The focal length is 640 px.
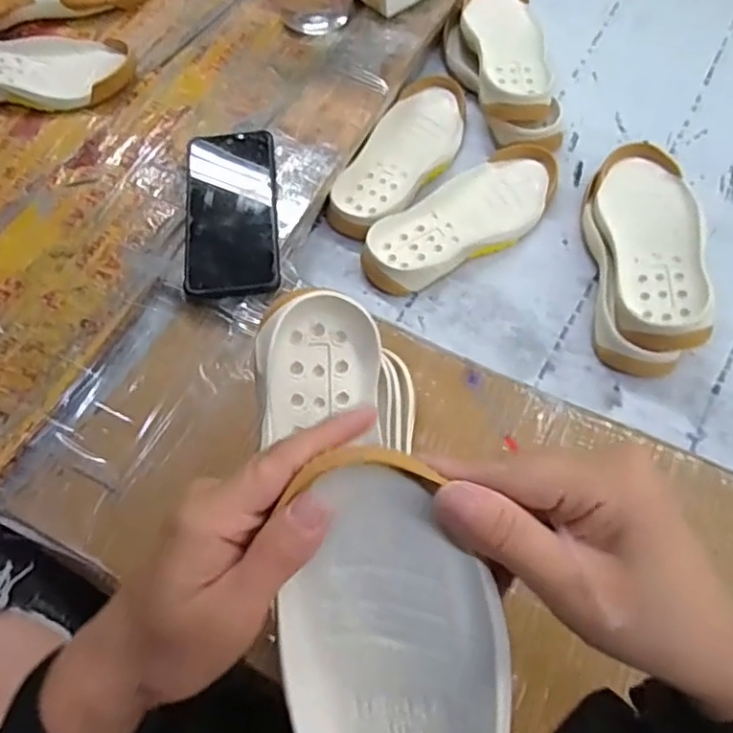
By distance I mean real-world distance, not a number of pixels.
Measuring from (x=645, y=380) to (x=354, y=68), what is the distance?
40.4 cm

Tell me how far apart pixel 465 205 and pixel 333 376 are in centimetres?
29.4

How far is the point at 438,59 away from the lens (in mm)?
710

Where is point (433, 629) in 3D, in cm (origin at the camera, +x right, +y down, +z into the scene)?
(2.5, 9.9, 24.9)

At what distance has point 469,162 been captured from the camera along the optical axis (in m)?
0.644

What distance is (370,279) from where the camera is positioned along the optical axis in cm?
57.6

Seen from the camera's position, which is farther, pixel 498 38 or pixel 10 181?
pixel 498 38

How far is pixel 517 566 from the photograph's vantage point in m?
0.217

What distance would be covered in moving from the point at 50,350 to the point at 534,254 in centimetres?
42.8

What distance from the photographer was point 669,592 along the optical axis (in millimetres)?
214

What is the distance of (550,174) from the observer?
608 mm

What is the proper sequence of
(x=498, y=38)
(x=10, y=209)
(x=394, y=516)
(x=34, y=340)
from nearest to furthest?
(x=394, y=516) < (x=34, y=340) < (x=10, y=209) < (x=498, y=38)

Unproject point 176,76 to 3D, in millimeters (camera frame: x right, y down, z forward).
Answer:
(-199, -305, 648)

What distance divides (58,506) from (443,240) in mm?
383

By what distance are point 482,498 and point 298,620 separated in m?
0.086

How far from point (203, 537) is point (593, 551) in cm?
13.1

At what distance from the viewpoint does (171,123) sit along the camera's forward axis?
61.8 centimetres

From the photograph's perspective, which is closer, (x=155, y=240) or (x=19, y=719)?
(x=19, y=719)

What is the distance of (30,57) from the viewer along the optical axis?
65.3 centimetres

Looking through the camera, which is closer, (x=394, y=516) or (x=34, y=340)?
(x=394, y=516)

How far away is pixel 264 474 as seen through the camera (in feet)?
0.766

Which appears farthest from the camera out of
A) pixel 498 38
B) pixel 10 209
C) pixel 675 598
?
pixel 498 38

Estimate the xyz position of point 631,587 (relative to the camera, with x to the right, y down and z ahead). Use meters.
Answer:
(0.084, 0.069, 0.208)
